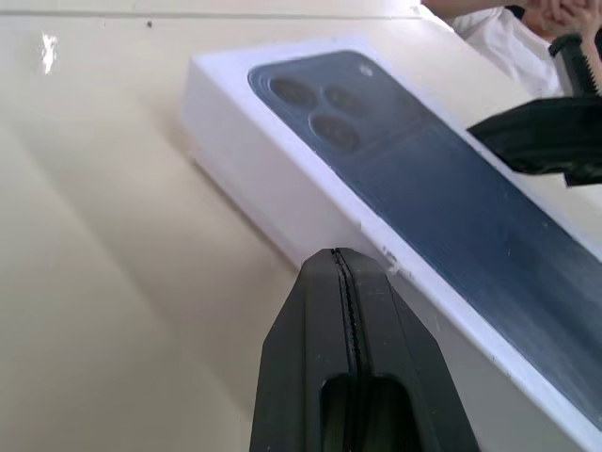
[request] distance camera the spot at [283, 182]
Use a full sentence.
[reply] The distance from the camera to the spot at [283, 182] is 10 centimeters.
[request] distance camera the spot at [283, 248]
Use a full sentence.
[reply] The distance from the camera to the spot at [283, 248] is 12 centimeters.
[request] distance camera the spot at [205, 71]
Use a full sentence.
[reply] The distance from the camera to the spot at [205, 71] is 11 centimeters.
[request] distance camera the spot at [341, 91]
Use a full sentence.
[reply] The distance from the camera to the spot at [341, 91] is 13 centimeters.
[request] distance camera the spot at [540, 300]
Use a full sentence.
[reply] The distance from the camera to the spot at [540, 300] is 11 centimeters.
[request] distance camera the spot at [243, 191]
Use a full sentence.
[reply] The distance from the camera to the spot at [243, 191] is 12 centimeters.
